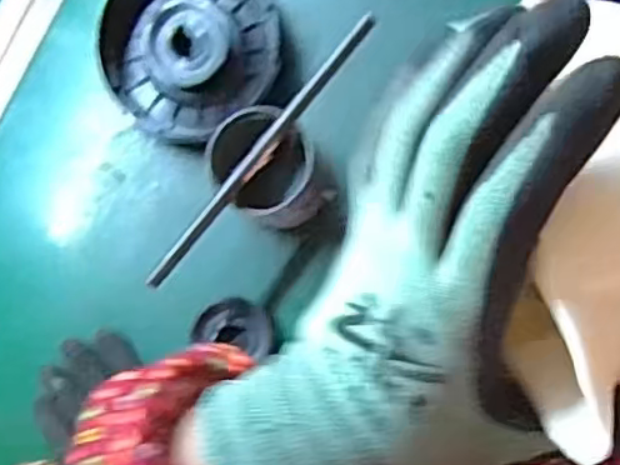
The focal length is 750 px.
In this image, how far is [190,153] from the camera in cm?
62.2

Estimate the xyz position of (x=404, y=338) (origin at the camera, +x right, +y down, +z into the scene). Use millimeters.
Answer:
(30, 34, 236)

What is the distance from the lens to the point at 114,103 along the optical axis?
2.021 ft

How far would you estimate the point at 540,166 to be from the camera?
20.0 centimetres

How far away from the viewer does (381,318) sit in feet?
0.806

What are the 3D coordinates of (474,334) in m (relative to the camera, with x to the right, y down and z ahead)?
(0.051, 0.032, 0.227)

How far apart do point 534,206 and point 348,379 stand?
87 mm

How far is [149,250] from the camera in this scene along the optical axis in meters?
0.619

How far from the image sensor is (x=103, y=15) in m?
0.629

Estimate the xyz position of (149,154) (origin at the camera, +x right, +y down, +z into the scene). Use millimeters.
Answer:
(-122, -57, 620)

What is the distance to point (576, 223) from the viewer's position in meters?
0.214

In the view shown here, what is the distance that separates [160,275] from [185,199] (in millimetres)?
101

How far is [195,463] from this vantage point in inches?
10.65

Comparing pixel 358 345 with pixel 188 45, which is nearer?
pixel 358 345

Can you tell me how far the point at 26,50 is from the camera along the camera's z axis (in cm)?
67.5

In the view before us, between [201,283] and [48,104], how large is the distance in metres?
0.191

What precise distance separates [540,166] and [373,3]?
0.436m

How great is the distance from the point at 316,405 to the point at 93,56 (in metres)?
0.441

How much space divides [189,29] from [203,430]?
395 millimetres
